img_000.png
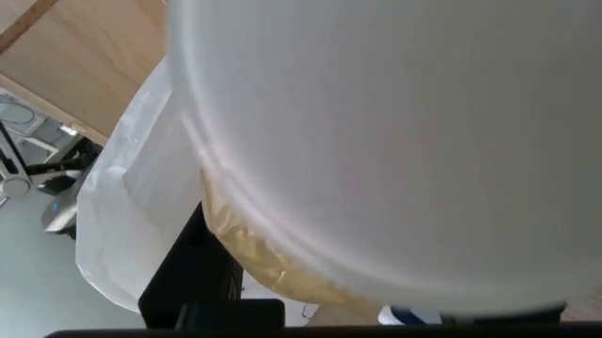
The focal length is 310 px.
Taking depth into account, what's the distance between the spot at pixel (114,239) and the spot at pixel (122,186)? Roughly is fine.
2 inches.

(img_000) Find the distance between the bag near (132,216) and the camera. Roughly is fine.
11 inches.

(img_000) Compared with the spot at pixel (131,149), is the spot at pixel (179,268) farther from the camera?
No.

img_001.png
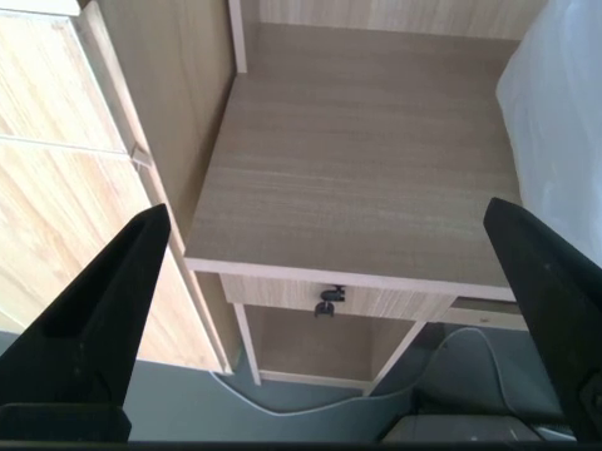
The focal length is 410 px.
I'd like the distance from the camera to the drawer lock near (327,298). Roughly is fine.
18 inches.

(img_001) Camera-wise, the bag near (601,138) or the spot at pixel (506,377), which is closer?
The bag near (601,138).

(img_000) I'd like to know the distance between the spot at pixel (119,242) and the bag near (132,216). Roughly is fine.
1 inch.

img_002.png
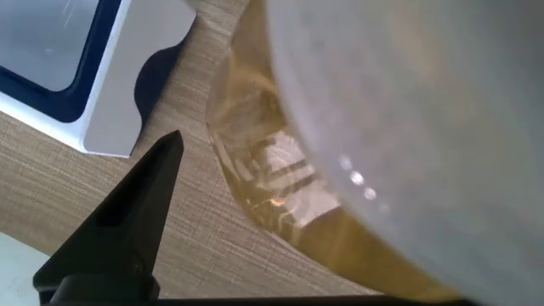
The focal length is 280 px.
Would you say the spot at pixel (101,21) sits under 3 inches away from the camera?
No.

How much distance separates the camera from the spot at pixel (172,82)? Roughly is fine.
6 inches.

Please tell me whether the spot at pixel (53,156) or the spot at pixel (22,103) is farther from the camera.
The spot at pixel (53,156).

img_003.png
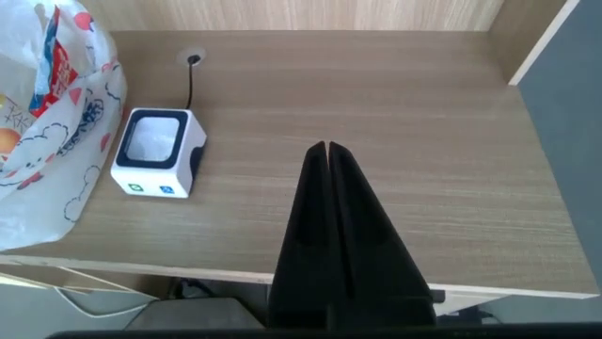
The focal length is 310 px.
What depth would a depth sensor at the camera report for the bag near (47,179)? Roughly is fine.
16 inches.

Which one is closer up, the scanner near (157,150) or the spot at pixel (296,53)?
The scanner near (157,150).

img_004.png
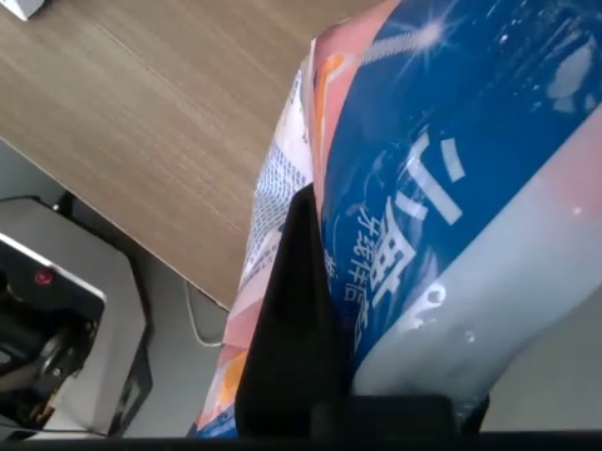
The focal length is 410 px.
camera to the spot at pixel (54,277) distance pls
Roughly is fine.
34 inches.

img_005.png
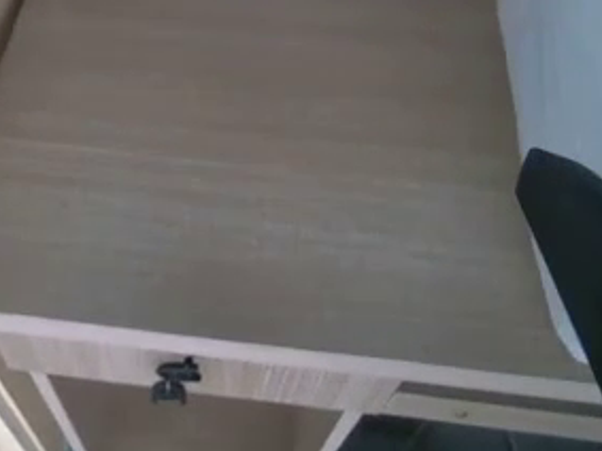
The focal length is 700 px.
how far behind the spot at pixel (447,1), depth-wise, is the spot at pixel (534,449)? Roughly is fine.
21 inches.

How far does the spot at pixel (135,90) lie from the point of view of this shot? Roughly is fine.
19 inches.

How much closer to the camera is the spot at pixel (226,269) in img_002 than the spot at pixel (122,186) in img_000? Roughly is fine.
4 inches.

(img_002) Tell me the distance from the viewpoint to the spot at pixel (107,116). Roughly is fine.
5 inches.

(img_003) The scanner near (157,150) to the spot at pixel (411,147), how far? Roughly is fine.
14 inches.

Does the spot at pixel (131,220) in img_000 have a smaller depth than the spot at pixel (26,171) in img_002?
No.

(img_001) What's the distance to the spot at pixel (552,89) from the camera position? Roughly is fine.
16 inches.

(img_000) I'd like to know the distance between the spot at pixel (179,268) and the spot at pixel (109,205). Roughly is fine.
9 inches.

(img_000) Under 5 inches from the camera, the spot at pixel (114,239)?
No.

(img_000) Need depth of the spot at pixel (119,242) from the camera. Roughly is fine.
11 inches.

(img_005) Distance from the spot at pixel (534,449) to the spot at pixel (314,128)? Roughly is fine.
32 inches.

